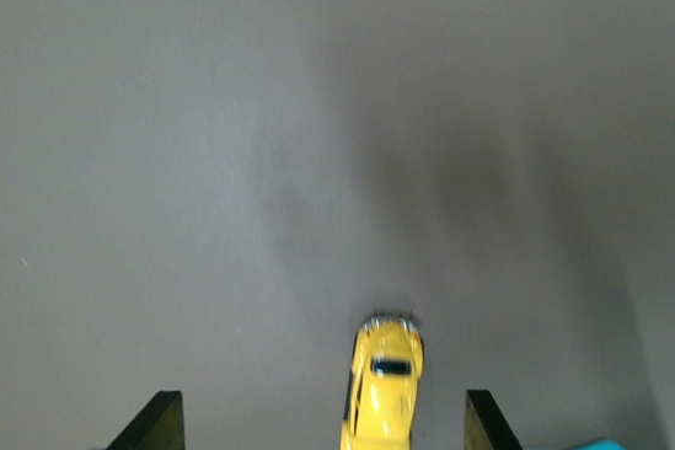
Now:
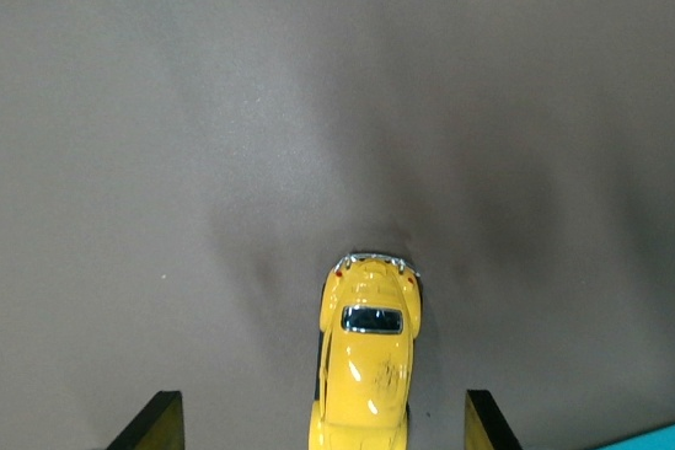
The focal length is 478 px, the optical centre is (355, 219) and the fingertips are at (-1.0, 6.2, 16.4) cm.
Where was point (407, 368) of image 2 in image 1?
[413, 400]
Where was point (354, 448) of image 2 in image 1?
out of view
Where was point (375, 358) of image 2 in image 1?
[391, 394]
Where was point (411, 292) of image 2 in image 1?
[417, 347]
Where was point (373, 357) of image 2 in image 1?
[389, 392]
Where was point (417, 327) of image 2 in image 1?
[420, 371]
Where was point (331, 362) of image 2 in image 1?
[362, 395]
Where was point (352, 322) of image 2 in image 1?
[376, 368]
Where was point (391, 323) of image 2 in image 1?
[403, 370]
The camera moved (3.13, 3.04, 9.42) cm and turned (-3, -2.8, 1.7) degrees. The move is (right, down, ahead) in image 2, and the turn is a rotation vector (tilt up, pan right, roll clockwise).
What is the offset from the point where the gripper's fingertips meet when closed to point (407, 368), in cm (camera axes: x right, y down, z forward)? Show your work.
Match in image 1: (413, 400)
Lens distortion: small
Without the rotation = (413, 400) rotated by (3, 2.8, -1.7) degrees = (441, 371)
Shift in x = 441 - 407 = 34 px
Pixels from centre = 441 - 355 = 86 px
Depth = (focal length · move right - pixels from centre · move ahead) / shift = (478 · 3.13 - 86 · 9.42) / 34 = (1496.14 - 810.12) / 34 = 686.02 / 34 = 20.2 cm
Right of the camera = (x - centre x) · depth / focal length = (407 - 355) · 20.2 / 478 = 2.2 cm
Down from the camera = (y - centre y) · depth / focal length = (368 - 219) · 20.2 / 478 = 6.3 cm
Offset = (right, down, depth) - fingertips = (2.2, 6.3, 20.2) - (-1.0, 6.2, 16.4) = (3.2, 0.1, 3.8) cm
Would the fingertips close on that exact spot? no
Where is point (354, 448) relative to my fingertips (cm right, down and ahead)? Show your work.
Match in image 1: out of view, so can't triangulate
Depth by eye ≈ 20.5 cm
Right of the camera = (x - centre x) · depth / focal length = (354 - 355) · 20.5 / 478 = 0.0 cm
Down from the camera = (y - centre y) · depth / focal length = (448 - 219) · 20.5 / 478 = 9.8 cm
Offset = (right, down, depth) - fingertips = (0.0, 9.8, 20.5) - (-1.0, 6.2, 16.4) = (1.0, 3.6, 4.1) cm
Would the fingertips close on that exact spot? no
